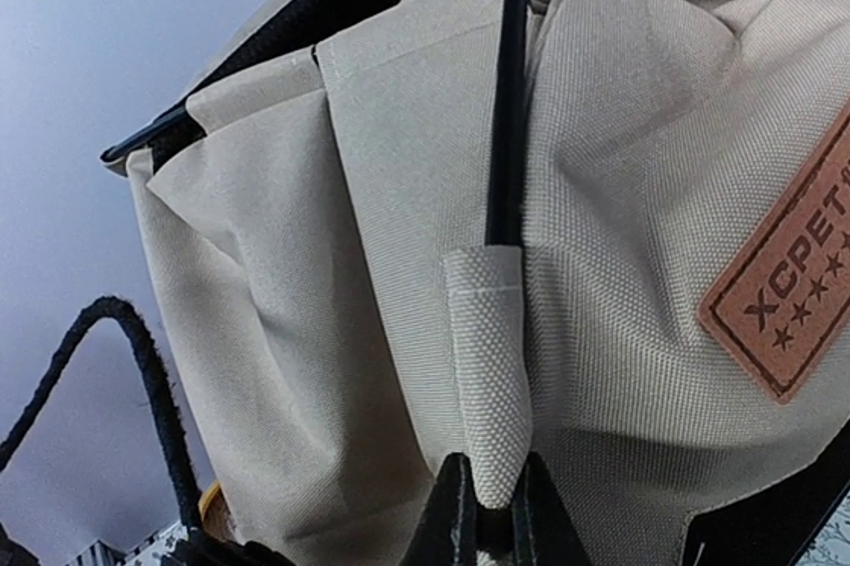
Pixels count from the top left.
- If y counts upward from the bottom of the image, does max(y of the orange-brown rectangular label at (812, 243), y of the woven beige end pocket at (489, 364)) equal the y of the orange-brown rectangular label at (812, 243)?
- yes
- Dragging a cursor across the photo from the right edge to the left edge, which would it pass first, the orange-brown rectangular label at (812, 243) or the woven beige end pocket at (489, 364)?
- the orange-brown rectangular label
- Suppose you stand behind the camera facing the same way. Which shoulder, left or right, is the orange-brown rectangular label at (812, 243) farther from?
- left
- If you swept your eyes up from the bottom edge of the picture, which of the orange-brown rectangular label at (812, 243) or the woven beige end pocket at (489, 364) would you come to first?
- the woven beige end pocket
